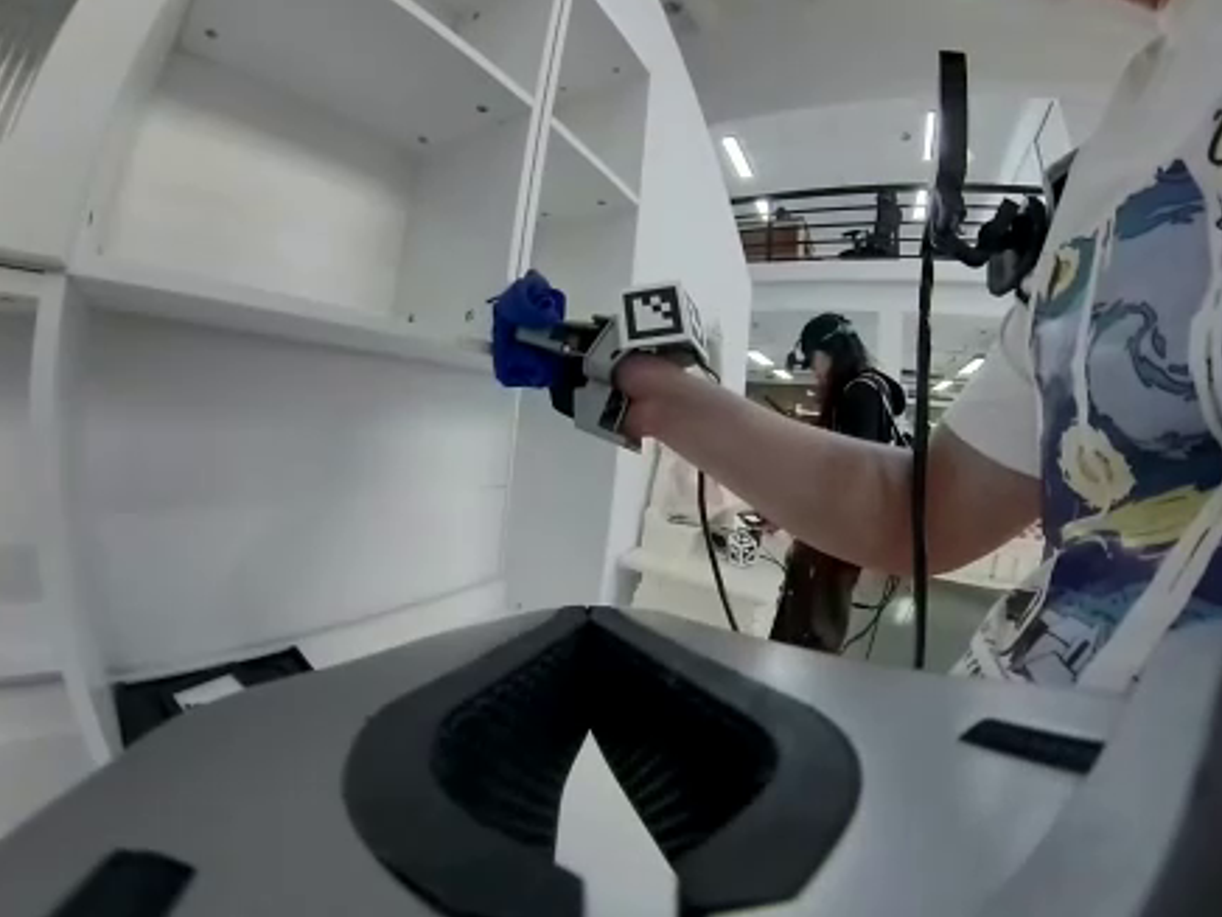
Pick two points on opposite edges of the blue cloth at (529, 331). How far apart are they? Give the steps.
Real size ≈ 12.5 cm
Edges: (529, 270), (529, 388)
Size in pixels = 388 − 270 = 118 px
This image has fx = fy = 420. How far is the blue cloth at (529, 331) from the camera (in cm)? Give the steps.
Depth = focal length × real size ÷ size in pixels = 420 × 12.5 ÷ 118 = 44.5 cm
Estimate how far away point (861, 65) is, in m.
3.373
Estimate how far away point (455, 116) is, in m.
0.484
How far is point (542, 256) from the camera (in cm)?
81.0
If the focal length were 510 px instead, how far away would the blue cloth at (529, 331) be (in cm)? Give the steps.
Depth = focal length × real size ÷ size in pixels = 510 × 12.5 ÷ 118 = 54.0 cm
